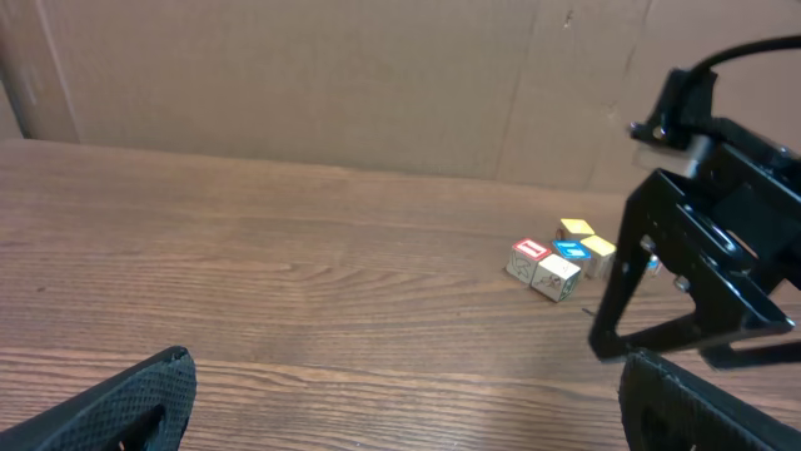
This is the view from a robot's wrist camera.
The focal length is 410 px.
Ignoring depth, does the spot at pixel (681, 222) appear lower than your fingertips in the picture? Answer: no
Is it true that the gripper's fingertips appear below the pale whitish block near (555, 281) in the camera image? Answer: yes
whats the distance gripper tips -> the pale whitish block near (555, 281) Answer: approx. 320 millimeters
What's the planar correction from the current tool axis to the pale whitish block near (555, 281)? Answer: right 143 millimeters / down 141 millimeters
